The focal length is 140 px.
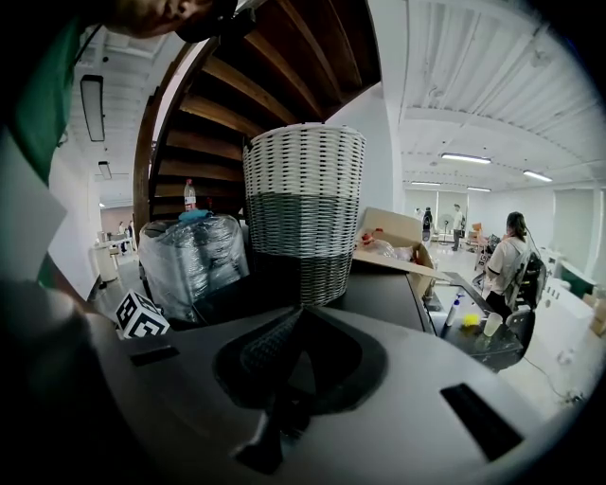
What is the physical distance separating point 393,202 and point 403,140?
2.131m

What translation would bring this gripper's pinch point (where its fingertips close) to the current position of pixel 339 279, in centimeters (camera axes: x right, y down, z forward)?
(9.8, 5.9, 25.8)

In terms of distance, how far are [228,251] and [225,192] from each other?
1248 millimetres

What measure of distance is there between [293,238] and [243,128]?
1255 millimetres

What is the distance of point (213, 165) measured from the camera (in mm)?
1237

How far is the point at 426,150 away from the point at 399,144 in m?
1.524

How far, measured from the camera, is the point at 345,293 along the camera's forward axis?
0.412 metres

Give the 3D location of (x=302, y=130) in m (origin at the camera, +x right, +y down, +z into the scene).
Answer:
(-0.005, -0.207, 0.238)

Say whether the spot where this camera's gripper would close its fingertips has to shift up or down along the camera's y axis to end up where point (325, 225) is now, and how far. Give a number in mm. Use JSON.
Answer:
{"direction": "up", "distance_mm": 79}

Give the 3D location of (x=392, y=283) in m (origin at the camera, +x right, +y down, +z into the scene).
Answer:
(0.307, 0.161, 0.444)

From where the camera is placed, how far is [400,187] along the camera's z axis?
167.5 cm

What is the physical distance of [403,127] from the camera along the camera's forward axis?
5.784 feet

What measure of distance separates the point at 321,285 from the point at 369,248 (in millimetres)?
664

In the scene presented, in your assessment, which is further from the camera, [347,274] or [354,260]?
[354,260]

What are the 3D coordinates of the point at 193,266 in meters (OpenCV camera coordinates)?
(-0.547, 0.142, 0.591)

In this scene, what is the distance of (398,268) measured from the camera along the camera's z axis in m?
0.534

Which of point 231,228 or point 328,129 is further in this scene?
point 231,228

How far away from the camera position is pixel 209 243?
2.134 feet

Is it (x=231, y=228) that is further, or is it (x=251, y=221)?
(x=231, y=228)

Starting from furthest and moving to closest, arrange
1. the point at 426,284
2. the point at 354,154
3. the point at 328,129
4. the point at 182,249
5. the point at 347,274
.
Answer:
the point at 426,284 > the point at 182,249 > the point at 347,274 > the point at 354,154 > the point at 328,129

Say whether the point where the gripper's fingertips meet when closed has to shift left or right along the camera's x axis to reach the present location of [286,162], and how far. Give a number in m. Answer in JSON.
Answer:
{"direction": "left", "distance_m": 0.031}

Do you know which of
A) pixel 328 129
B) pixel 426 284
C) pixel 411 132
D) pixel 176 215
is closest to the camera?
pixel 328 129

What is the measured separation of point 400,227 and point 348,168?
122.6 cm

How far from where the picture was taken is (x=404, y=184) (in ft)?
15.046

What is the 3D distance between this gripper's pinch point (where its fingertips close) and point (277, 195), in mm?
252

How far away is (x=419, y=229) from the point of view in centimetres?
115.4

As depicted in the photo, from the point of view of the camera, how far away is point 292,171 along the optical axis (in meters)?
0.277
